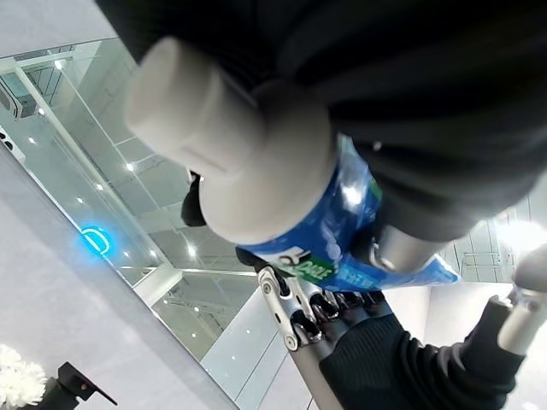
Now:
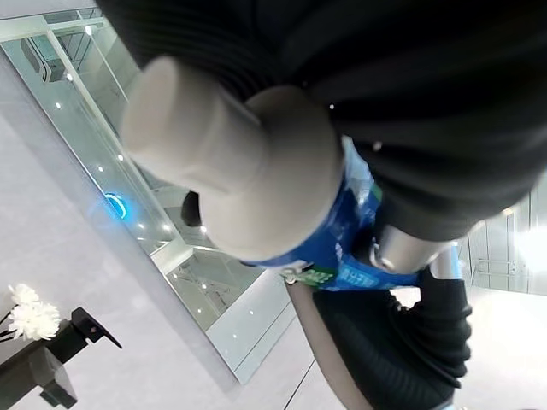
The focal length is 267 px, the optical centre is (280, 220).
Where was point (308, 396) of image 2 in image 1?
out of view
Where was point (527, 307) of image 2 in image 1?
hidden
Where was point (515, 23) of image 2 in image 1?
on the gripper
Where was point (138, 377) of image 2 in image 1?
out of view
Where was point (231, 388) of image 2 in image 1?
out of view
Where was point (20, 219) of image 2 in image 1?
out of view
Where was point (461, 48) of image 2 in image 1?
on the gripper
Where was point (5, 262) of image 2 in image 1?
out of view
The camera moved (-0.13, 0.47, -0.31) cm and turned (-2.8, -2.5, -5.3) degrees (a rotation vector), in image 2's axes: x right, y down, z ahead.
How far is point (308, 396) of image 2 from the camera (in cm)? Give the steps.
Match in image 1: out of view, so can't triangulate
Estimated depth ≈ 83.5 cm
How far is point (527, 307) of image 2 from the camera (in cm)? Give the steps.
Match in image 1: hidden, so can't triangulate
Estimated depth ≈ 109.3 cm
